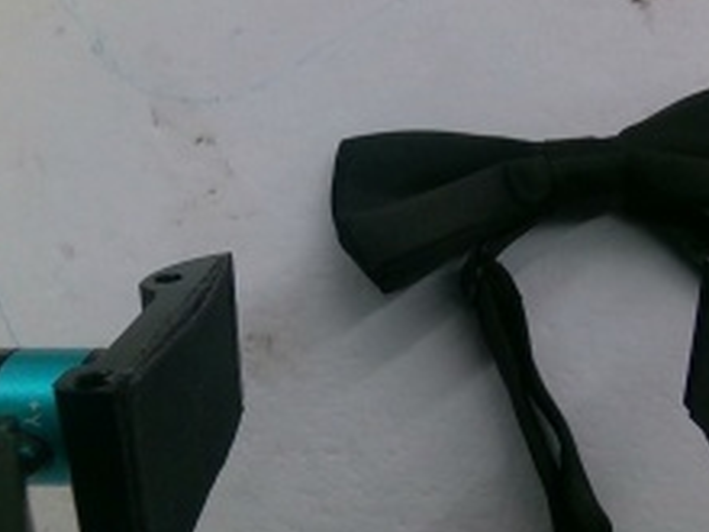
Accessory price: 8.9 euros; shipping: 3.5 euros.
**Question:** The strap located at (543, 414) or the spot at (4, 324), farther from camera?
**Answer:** spot at (4, 324)

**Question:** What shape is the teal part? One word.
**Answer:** Cylindrical

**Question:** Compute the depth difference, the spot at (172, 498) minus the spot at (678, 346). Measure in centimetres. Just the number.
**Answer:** -6.3

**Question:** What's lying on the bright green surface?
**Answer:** The surface is whitish, not green, and a black bow tie is lying on it.

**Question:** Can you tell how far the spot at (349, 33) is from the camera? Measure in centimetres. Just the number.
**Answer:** 18.0

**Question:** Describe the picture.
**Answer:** A black bow tie with a strap lies on a marked whitish surface, with a black and teal gripper part at the lower left.

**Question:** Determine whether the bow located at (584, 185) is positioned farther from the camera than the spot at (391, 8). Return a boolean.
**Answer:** False

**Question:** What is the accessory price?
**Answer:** 8.9 euros

